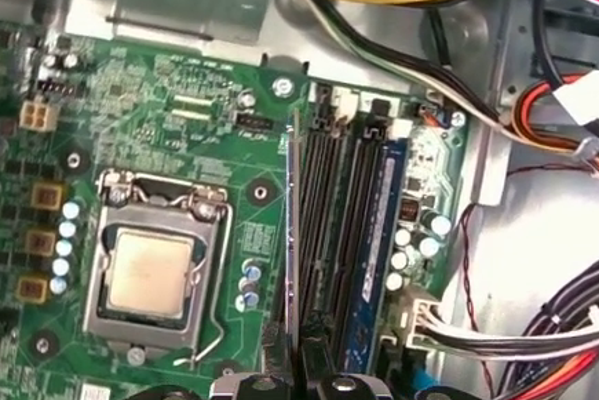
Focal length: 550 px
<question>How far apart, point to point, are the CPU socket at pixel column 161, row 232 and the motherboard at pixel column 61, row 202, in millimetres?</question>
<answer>40 mm</answer>
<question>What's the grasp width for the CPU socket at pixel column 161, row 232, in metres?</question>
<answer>0.049 m</answer>
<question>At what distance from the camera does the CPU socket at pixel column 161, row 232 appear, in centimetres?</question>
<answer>21.5 cm</answer>
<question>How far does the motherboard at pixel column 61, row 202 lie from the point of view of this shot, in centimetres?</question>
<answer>21.0 cm</answer>
